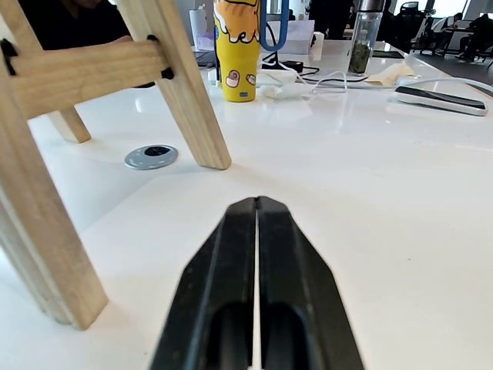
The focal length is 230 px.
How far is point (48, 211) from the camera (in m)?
0.101
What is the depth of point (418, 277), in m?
0.148
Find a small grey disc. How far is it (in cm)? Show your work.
Location: (151, 156)
Edge pixels: (124, 162), (177, 153)
Apparent size = sqrt((177 - 124)^2 + (162 - 153)^2) = 54 px
True size: about 6.0 cm
Depth = focal length * true size / apparent size = 230 * 6.0 / 54 = 25.6 cm
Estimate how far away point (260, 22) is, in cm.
41.8
